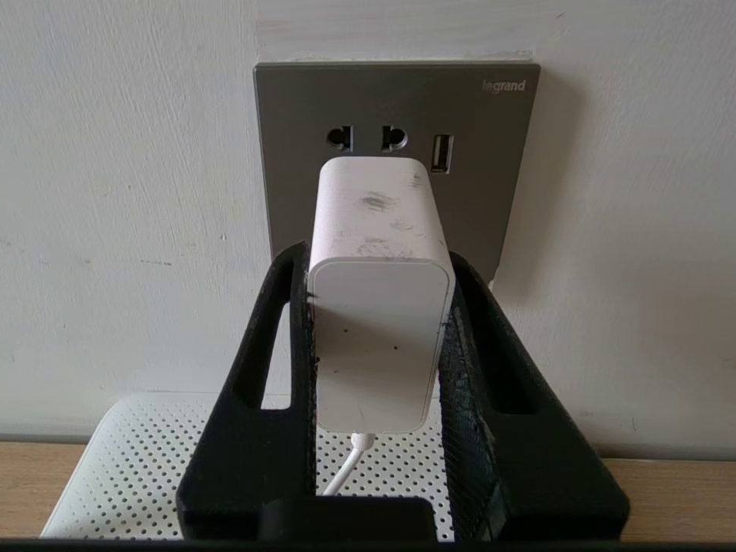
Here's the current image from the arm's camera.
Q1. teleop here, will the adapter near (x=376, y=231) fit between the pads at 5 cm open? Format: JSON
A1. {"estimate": true}

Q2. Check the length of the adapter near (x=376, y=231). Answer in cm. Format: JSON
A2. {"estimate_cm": 7.3}

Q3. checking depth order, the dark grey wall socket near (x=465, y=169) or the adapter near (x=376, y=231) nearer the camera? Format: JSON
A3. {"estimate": "adapter"}

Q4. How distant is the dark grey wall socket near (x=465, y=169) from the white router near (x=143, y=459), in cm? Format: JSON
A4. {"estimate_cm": 17.3}

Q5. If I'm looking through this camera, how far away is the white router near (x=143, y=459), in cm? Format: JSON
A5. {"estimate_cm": 21.1}

